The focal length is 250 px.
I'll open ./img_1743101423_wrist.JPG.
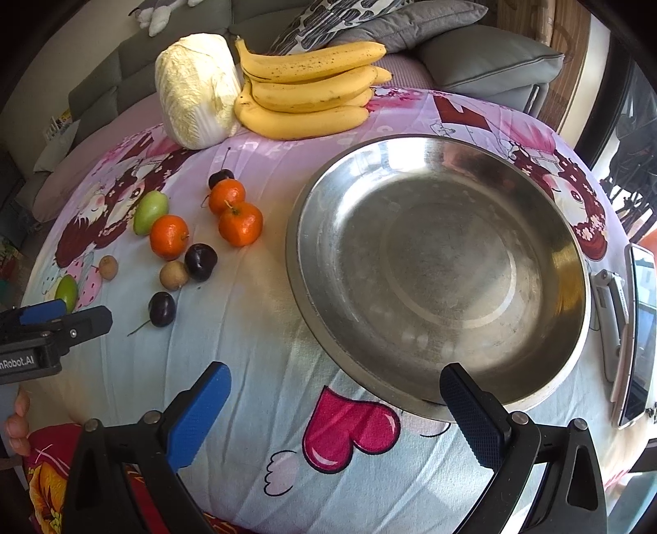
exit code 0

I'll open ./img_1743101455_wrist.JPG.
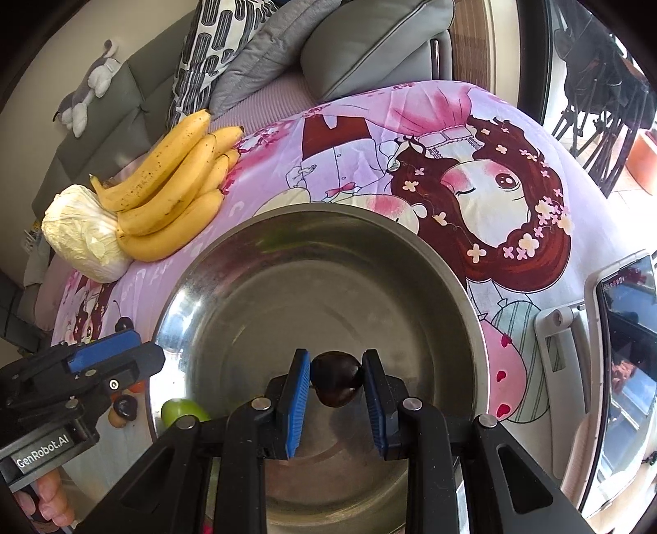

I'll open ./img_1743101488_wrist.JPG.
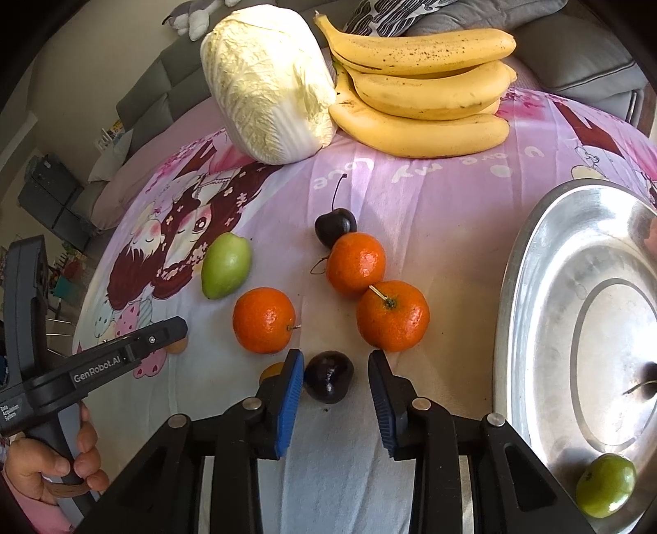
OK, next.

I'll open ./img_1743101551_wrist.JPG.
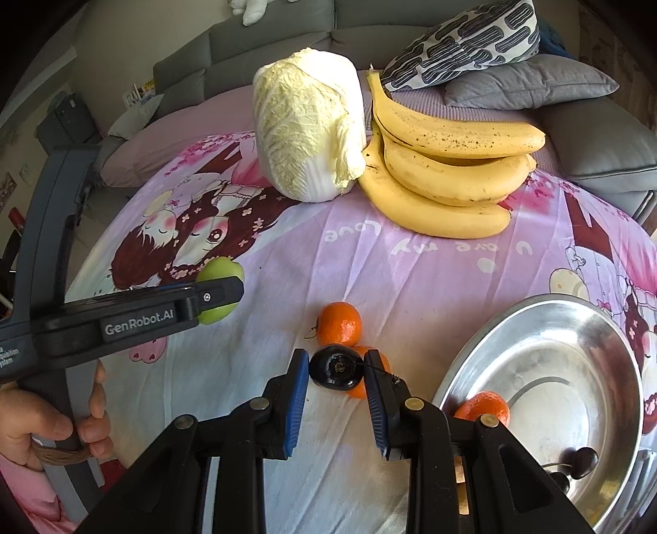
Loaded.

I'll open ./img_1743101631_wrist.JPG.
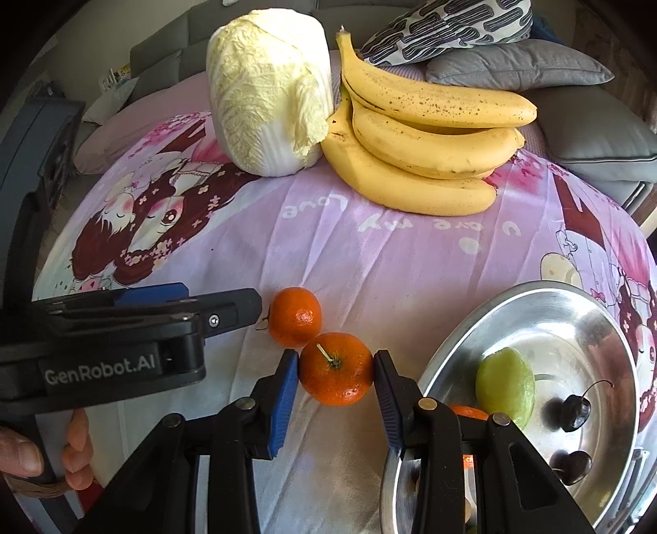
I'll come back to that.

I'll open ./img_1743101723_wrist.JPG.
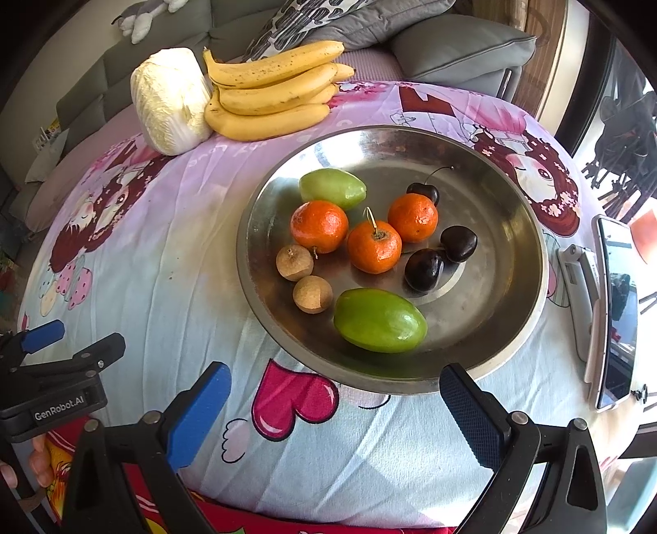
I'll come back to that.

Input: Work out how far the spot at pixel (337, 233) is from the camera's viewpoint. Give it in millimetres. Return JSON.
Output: {"value_mm": 169}
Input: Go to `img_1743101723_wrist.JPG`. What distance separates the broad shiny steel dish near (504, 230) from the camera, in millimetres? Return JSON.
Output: {"value_mm": 174}
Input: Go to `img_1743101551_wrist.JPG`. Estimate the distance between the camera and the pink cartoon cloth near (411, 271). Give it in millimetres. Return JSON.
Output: {"value_mm": 212}
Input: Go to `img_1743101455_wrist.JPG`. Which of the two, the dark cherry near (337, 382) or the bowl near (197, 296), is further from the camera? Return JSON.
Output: {"value": "bowl"}
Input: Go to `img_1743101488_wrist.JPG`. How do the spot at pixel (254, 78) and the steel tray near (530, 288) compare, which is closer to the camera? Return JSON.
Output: {"value": "steel tray near (530, 288)"}
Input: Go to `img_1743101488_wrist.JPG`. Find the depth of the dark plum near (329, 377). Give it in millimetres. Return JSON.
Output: {"value_mm": 116}
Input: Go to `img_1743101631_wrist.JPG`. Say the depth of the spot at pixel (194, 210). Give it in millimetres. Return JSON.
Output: {"value_mm": 230}
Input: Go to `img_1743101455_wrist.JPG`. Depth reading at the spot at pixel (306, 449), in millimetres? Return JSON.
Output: {"value_mm": 134}
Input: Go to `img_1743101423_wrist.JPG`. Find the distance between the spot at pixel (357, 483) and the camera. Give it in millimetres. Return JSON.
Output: {"value_mm": 112}
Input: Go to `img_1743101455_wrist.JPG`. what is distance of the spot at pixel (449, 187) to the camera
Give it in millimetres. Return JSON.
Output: {"value_mm": 171}
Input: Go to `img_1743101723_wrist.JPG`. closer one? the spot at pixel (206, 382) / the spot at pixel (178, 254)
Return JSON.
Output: {"value": "spot at pixel (206, 382)"}
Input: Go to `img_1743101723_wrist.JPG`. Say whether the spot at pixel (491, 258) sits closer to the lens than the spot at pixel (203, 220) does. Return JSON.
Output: {"value": true}
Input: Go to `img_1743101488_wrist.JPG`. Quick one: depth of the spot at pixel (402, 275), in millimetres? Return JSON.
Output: {"value_mm": 146}
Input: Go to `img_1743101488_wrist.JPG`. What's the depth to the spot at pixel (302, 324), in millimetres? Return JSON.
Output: {"value_mm": 156}
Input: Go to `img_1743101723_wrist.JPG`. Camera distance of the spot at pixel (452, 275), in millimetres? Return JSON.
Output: {"value_mm": 173}
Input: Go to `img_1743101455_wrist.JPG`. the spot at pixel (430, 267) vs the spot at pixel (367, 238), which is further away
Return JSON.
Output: {"value": "spot at pixel (367, 238)"}
